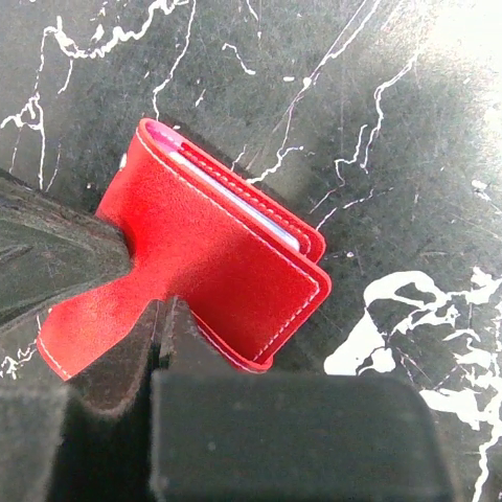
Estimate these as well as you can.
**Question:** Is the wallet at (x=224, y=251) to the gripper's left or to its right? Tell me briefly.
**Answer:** Compared with the jaws, the wallet at (x=224, y=251) is off to the right.

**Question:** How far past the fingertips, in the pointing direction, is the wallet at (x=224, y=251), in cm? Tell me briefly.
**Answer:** The approach-axis offset between the TCP and the wallet at (x=224, y=251) is 0.8cm.

